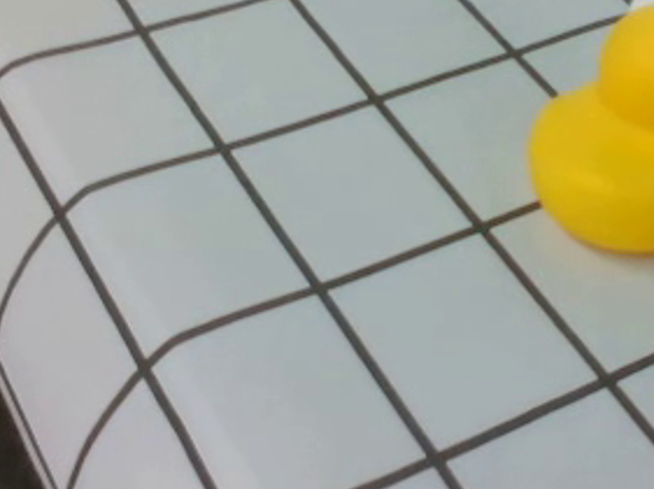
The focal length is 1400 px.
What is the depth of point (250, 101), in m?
0.325
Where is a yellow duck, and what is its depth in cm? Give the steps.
Pixel: (634, 150)
Endpoints: (622, 20), (642, 252)
Span in the image = sqrt((642 - 622)**2 + (252 - 20)**2) = 233 px
True span ~ 5.1 cm
Distance from the camera = focal length * true span / span in the image = 1400 * 5.1 / 233 = 30.6 cm
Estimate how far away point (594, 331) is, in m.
0.283
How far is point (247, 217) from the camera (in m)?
0.299
